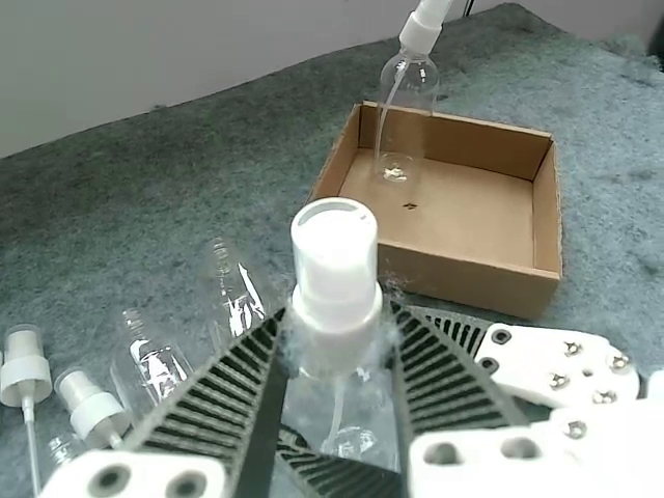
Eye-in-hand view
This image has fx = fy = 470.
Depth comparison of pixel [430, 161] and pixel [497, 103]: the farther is pixel [497, 103].
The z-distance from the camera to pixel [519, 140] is 36.2 centimeters.
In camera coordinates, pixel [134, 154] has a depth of 38.9 centimeters.
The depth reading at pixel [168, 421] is 9.0 centimeters.
